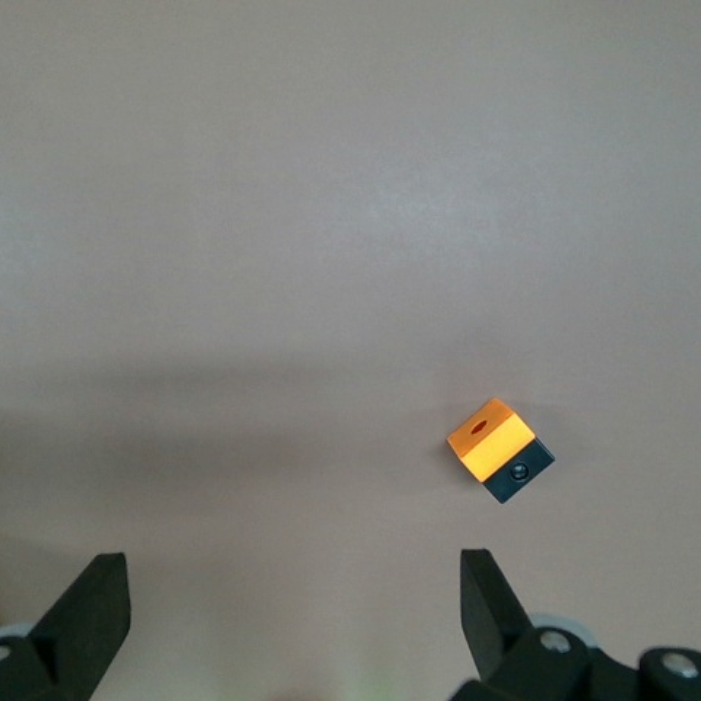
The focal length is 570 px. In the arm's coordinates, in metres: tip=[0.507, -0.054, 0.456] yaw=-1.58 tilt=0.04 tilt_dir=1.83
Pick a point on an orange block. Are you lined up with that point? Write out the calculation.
Orange block: pixel (492, 438)
Going straight down, the gripper lands at: (333, 354)
Gap right in the picture: about 0.158 m
Gap up in the picture: about -0.077 m
Picture right, in the arm's axes = (cos(yaw), sin(yaw)) = (cos(-1.58), sin(-1.58)) = (-0.009, -1.000)
Picture up, in the arm's axes = (-sin(yaw), cos(yaw)) = (1.000, -0.009)
Move = gap right * picture right + gap up * picture up = 0.158 * (-0.009, -1.000) + (-0.077) * (1.000, -0.009) = (-0.078, -0.157) m
Target = tip + move = (0.507, -0.054) + (-0.078, -0.157) = (0.429, -0.211) m
Distance to move = sqrt((-0.078)^2 + (-0.157)^2) = 0.175 m
Lined up (within 0.02 m)? 0.175 >= 0.02, so no
